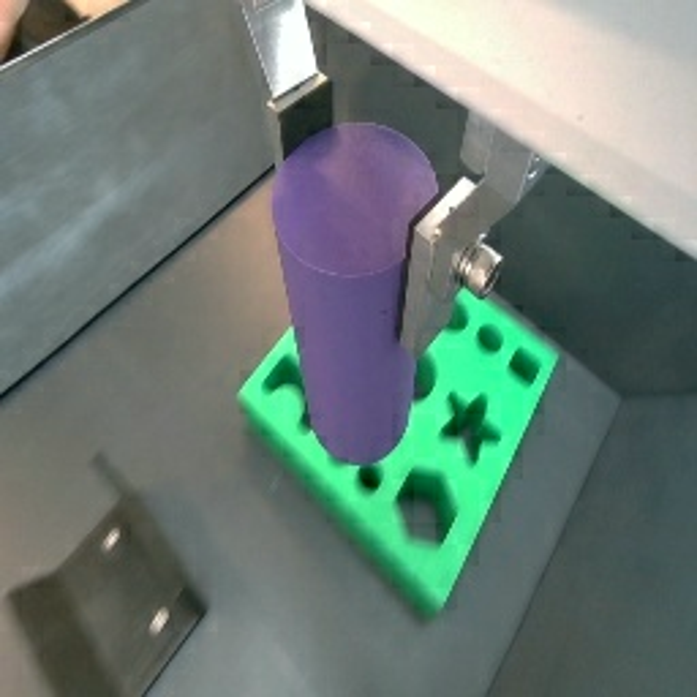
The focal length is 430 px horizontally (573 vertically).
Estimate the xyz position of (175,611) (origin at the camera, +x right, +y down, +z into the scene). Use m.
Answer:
(-0.144, 0.172, 0.367)

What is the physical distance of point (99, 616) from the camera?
36.5cm

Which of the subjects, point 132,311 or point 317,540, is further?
point 132,311

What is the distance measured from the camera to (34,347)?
1.536 ft

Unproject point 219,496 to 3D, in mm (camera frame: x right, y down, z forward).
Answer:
(-120, 110, 417)

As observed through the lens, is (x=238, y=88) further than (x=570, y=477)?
Yes

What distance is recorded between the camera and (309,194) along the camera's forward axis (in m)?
0.126

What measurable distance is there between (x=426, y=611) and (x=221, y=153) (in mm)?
484

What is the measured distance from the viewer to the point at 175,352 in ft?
1.589

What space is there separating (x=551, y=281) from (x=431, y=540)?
25.1cm

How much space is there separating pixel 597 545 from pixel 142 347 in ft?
1.599

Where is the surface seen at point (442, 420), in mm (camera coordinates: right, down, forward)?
(96, 51, 399)

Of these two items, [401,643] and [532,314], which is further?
[532,314]

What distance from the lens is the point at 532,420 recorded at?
0.456 meters

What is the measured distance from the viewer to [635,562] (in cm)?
34.4

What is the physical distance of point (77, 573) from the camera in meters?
0.379

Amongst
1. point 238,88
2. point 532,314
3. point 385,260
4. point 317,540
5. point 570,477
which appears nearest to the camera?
point 385,260

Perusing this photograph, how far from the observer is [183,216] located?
54.9 centimetres

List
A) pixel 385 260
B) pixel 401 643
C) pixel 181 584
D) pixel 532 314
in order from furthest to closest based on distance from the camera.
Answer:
pixel 532 314 > pixel 401 643 > pixel 181 584 > pixel 385 260

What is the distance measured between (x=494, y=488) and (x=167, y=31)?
1.827 feet

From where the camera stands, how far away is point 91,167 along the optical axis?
1.619ft

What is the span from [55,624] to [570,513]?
0.470m

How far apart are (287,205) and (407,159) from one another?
38 mm
